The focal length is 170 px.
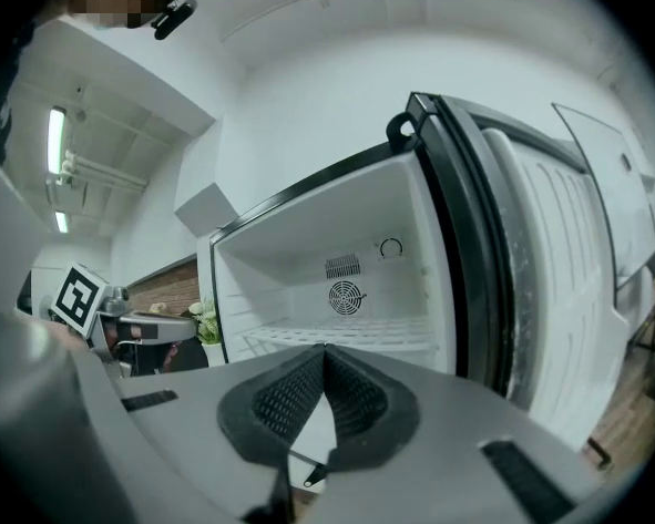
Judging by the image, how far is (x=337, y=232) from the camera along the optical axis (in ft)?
1.014

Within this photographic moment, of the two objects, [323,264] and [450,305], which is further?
[323,264]

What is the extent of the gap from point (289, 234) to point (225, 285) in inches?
6.93

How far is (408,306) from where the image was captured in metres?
0.319

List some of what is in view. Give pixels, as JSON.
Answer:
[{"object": "open door", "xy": [543, 240]}]

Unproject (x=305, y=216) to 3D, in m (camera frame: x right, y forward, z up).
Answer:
(-0.031, 0.232, 0.065)

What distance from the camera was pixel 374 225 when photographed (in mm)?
291

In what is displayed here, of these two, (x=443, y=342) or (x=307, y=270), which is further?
(x=307, y=270)

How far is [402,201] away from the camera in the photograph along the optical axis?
0.656 ft

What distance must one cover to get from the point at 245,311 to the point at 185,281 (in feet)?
4.137

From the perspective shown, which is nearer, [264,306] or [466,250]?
[466,250]

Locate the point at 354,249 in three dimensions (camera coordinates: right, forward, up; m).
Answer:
(0.061, 0.381, 0.028)

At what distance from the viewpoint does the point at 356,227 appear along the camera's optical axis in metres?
0.295

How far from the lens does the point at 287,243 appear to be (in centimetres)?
33.7

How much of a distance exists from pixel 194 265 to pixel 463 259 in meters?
1.495

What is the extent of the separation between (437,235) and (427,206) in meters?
0.026

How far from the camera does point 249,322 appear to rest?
1.132ft

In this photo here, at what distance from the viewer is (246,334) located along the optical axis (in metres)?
0.331
